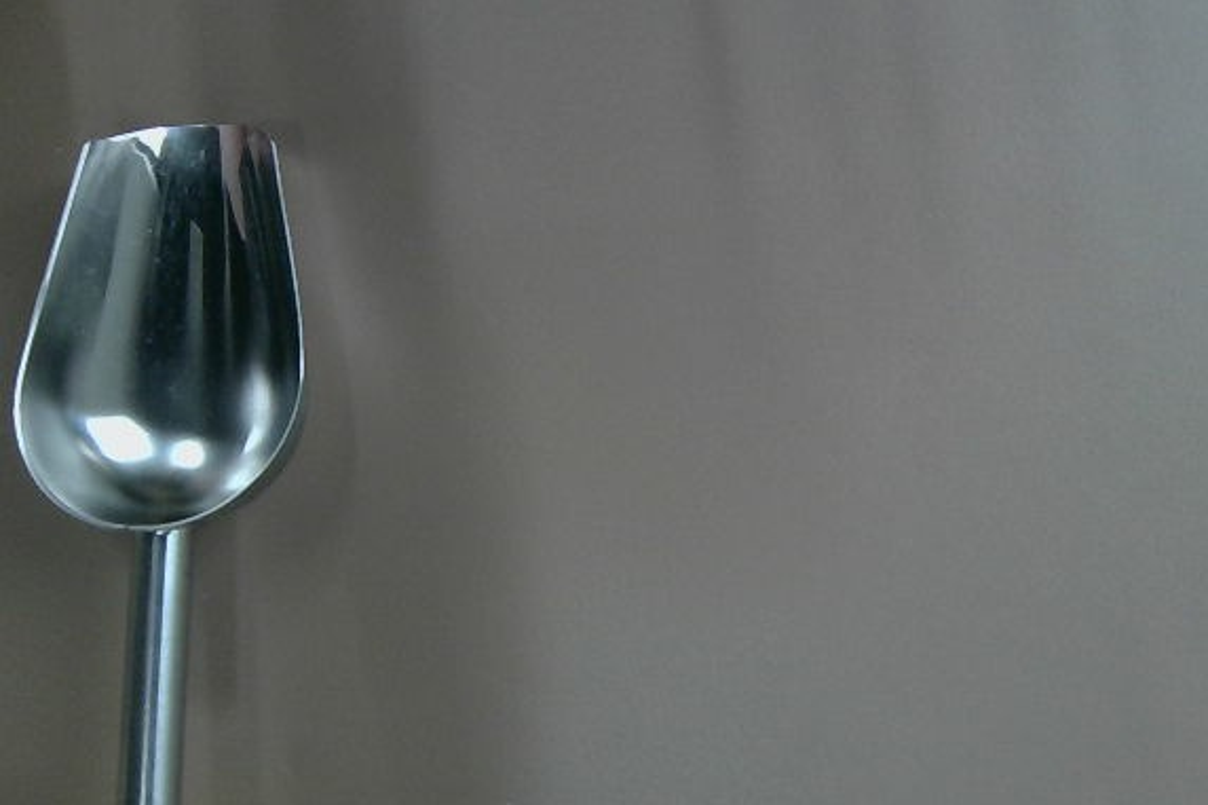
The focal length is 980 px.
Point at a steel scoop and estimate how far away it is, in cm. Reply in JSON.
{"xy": [172, 360], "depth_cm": 34.1}
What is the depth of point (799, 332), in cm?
36.5
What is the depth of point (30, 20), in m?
0.368
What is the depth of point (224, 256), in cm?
34.7
